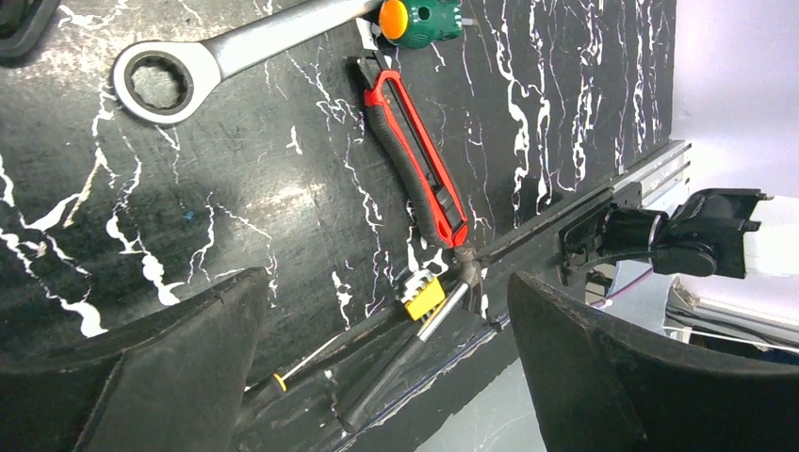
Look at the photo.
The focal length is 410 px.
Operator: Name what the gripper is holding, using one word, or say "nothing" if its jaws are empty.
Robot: Nothing
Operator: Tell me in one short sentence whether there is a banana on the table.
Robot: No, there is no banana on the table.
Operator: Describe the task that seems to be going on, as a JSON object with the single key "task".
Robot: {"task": "picking up or sorting hand tools on a table"}
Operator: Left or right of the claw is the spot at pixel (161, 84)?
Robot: left
